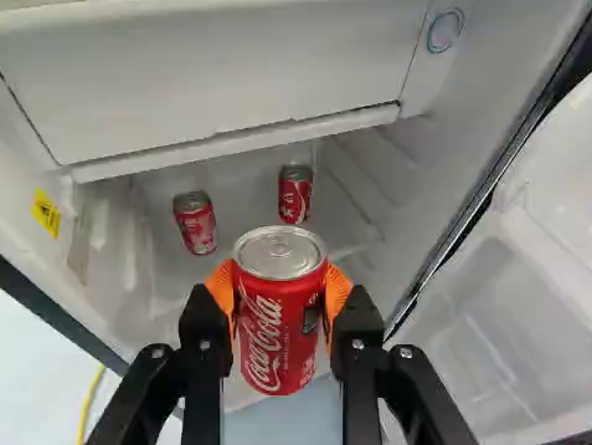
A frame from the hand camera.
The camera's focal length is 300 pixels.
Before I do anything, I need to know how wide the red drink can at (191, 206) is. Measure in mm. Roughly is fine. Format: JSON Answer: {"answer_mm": 53}
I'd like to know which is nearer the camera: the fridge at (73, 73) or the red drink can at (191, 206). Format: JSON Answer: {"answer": "fridge"}
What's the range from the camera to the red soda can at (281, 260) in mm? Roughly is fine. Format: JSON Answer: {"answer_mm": 176}
